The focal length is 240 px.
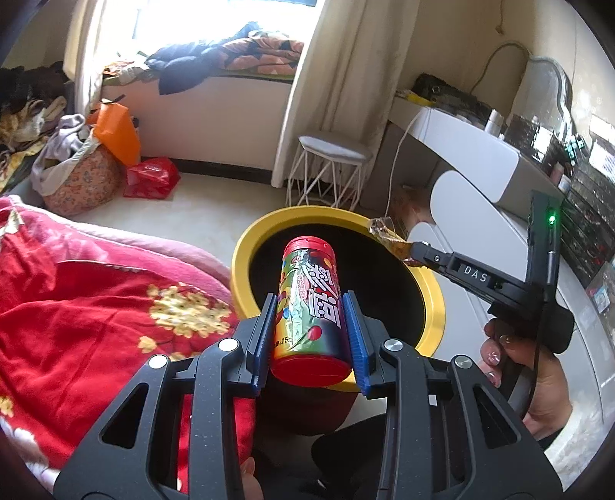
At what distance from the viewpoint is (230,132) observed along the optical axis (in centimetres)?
123.4

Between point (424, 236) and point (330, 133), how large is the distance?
2.384 feet

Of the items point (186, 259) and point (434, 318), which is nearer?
point (434, 318)

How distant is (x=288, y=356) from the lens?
86mm

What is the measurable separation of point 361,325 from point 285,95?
131.6 centimetres

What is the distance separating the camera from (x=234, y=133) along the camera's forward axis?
124.1cm

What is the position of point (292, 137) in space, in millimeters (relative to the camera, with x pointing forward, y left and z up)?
(1046, 68, 513)

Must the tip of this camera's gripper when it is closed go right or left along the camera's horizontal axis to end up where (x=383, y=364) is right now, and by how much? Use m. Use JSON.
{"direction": "right", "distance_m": 0.028}

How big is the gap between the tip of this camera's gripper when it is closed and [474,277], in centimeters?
12.1

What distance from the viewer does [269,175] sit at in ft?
4.711

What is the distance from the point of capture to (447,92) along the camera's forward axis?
81.9 centimetres

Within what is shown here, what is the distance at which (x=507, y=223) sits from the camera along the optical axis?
1.208 ft

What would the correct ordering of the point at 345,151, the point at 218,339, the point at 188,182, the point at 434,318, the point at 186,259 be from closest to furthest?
1. the point at 218,339
2. the point at 434,318
3. the point at 186,259
4. the point at 345,151
5. the point at 188,182

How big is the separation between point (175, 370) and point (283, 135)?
1107 millimetres

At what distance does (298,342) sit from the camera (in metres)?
0.089

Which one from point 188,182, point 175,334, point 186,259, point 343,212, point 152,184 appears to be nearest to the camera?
point 175,334

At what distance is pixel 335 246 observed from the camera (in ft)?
1.254

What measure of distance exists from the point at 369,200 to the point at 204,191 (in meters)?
1.010

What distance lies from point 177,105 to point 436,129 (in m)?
1.364

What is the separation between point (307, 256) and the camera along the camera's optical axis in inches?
5.29

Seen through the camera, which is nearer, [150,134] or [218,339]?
[218,339]

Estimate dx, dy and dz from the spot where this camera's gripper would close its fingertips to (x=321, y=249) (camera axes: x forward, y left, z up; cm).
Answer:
(1.2, -0.9, 3.2)

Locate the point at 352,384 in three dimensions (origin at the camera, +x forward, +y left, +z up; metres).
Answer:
(0.171, -0.038, -0.116)

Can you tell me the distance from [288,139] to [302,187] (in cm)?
29.9

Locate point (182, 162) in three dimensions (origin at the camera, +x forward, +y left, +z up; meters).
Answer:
(1.336, 0.816, 0.546)

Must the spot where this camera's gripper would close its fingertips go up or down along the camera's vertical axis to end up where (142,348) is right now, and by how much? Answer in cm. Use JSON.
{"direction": "down", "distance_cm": 5.9}

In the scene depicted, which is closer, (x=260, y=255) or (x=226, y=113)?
(x=260, y=255)
